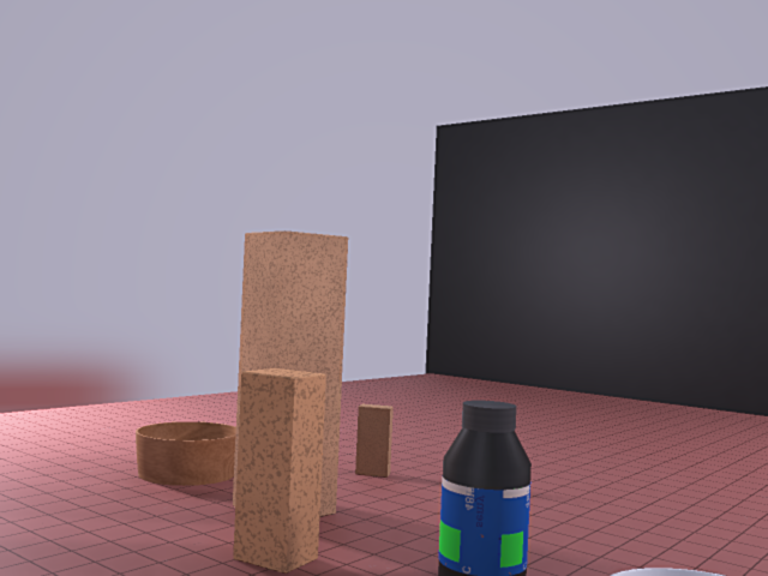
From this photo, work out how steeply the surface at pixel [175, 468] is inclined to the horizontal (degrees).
83
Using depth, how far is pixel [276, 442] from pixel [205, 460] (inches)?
8.0
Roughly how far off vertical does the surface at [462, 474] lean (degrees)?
0
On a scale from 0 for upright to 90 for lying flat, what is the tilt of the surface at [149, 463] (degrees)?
7
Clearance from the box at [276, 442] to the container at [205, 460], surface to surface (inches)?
6.1
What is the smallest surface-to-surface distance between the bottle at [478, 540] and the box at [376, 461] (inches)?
8.9
